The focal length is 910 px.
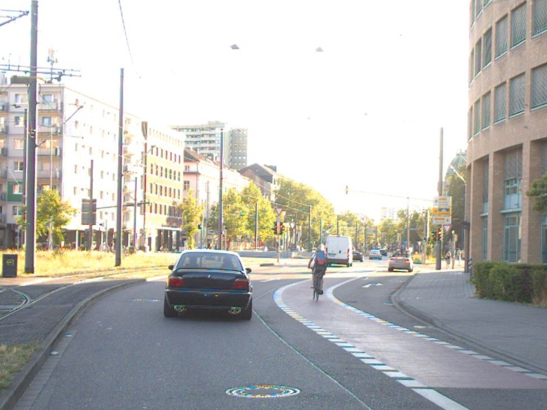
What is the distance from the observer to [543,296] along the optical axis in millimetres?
24014

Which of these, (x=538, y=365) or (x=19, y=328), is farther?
(x=19, y=328)

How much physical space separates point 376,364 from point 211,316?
810cm

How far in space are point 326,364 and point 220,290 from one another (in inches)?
269

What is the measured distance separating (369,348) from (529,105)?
3542 cm

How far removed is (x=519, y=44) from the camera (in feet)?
157

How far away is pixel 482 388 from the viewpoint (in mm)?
9774

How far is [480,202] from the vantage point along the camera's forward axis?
5672cm

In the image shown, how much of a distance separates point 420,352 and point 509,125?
37.3 metres

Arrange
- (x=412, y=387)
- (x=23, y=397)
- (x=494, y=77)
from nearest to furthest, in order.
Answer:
(x=23, y=397) → (x=412, y=387) → (x=494, y=77)

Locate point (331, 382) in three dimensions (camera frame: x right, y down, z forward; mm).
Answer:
(629, 1845, 9852)

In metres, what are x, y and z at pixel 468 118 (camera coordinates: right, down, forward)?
(13.42, -5.69, 62.53)

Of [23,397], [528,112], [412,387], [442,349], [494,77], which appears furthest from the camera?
[494,77]

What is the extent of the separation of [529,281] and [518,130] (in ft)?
78.5

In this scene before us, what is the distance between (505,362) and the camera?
40.4ft

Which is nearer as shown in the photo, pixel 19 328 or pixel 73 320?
pixel 19 328

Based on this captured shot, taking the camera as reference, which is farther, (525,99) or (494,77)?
(494,77)

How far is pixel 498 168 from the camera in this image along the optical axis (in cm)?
5131

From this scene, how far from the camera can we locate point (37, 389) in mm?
9317

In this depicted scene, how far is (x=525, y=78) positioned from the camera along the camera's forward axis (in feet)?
153

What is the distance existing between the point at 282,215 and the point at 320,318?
6040 centimetres

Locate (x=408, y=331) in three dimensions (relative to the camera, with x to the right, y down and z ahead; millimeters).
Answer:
(2562, 2273, 17072)

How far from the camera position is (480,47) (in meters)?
57.2
